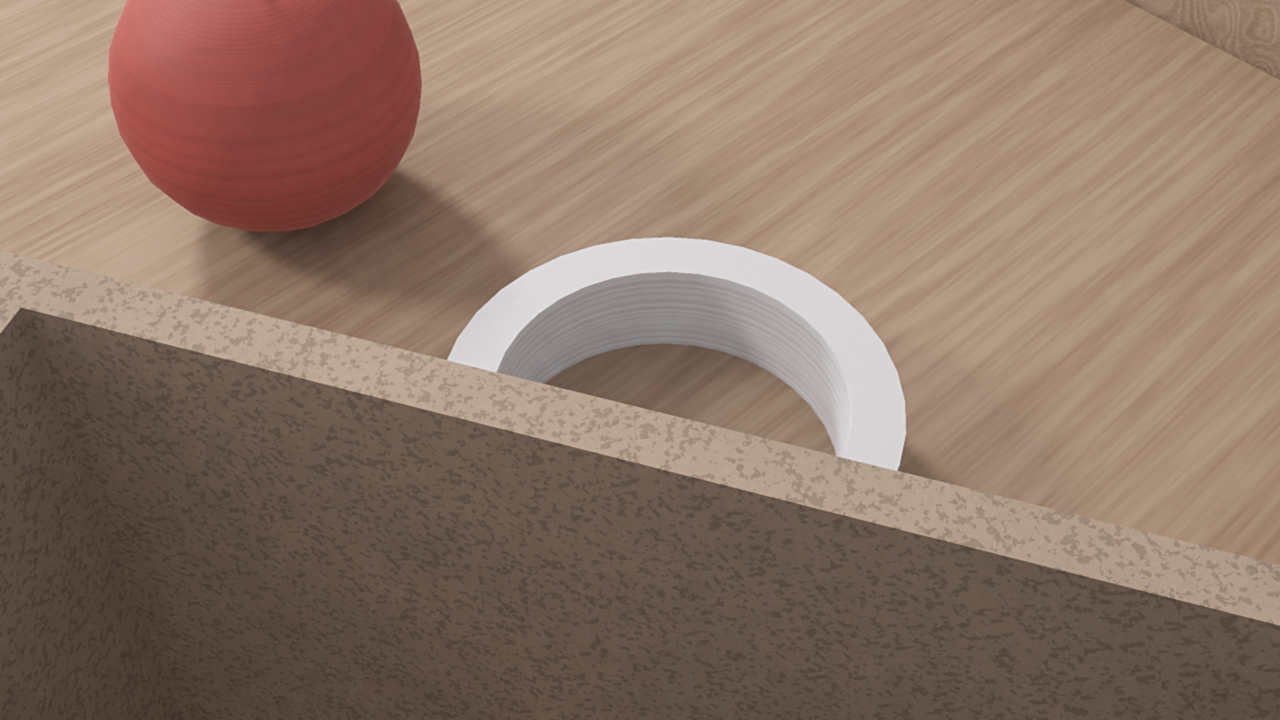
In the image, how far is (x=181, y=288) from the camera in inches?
15.27

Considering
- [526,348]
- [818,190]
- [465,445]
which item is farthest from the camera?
[818,190]

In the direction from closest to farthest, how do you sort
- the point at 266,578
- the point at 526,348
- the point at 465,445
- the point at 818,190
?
the point at 465,445 → the point at 266,578 → the point at 526,348 → the point at 818,190

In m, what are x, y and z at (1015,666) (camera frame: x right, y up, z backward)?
(0.049, -0.040, -0.208)

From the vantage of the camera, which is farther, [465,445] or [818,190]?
[818,190]

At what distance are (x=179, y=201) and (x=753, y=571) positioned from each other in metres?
0.218

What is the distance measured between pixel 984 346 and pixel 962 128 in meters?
0.081

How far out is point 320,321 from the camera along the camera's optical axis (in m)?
0.381

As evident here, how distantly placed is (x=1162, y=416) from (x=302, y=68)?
0.690 ft

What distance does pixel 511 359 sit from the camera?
34.8 cm

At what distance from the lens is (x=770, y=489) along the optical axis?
0.199m

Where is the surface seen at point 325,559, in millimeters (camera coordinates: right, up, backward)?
(-48, -30, -242)

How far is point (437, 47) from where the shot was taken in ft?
1.488

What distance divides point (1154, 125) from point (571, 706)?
265 mm

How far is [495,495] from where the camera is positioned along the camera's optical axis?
0.216m

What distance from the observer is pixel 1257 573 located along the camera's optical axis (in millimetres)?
192

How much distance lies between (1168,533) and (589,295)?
137 millimetres

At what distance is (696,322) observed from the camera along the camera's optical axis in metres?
0.372

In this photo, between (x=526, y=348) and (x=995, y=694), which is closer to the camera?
(x=995, y=694)

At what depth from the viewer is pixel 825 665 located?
222 millimetres

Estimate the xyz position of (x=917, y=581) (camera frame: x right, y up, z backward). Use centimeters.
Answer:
(3.5, -2.8, -20.2)

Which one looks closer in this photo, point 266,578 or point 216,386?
point 216,386

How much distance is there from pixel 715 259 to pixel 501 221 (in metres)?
0.069
